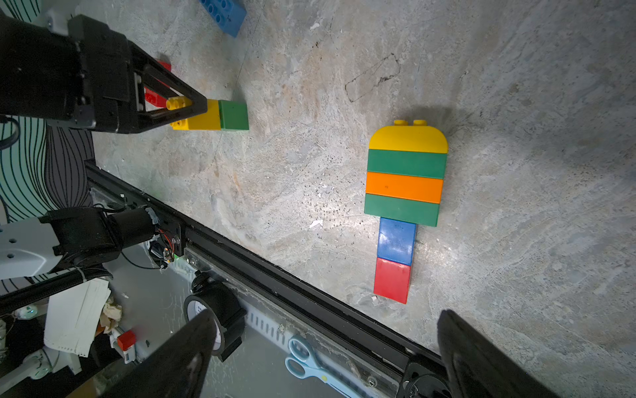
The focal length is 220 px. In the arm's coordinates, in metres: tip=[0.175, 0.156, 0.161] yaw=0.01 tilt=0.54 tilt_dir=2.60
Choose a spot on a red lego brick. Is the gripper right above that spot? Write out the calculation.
Red lego brick: at (392, 272)
Spot straight below the gripper: (388, 230)
Error right in the image ≈ 0.006 m
Error up in the image ≈ -0.039 m
Image right, in the arm's axes = (cos(yaw), sin(yaw)) = (cos(0.01), sin(0.01)) = (1.000, 0.010)
Image up, in the arm's axes = (-sin(yaw), cos(yaw)) = (-0.010, 1.000)
Move = error right * image right + error up * image up = 0.006 * (1.000, 0.010) + (-0.039) * (-0.010, 1.000) = (0.006, -0.039) m
Target = tip + move = (0.175, 0.156) + (0.006, -0.039) = (0.181, 0.117) m
Length of the move = sqrt(0.006^2 + (-0.039)^2) = 0.039 m
Lined up (within 0.02 m)? 0.039 >= 0.02, so no
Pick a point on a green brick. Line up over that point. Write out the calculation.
Green brick: at (414, 212)
Spot straight below the gripper: (388, 230)
Error right in the image ≈ 0.021 m
Error up in the image ≈ 0.019 m
Image right, in the arm's axes = (cos(yaw), sin(yaw)) = (cos(0.01), sin(0.01)) = (1.000, 0.010)
Image up, in the arm's axes = (-sin(yaw), cos(yaw)) = (-0.010, 1.000)
Move = error right * image right + error up * image up = 0.021 * (1.000, 0.010) + 0.019 * (-0.010, 1.000) = (0.021, 0.019) m
Target = tip + move = (0.175, 0.156) + (0.021, 0.019) = (0.196, 0.175) m
Length of the move = sqrt(0.021^2 + 0.019^2) = 0.028 m
Lined up before the move (within 0.02 m)? 0.028 >= 0.02, so no
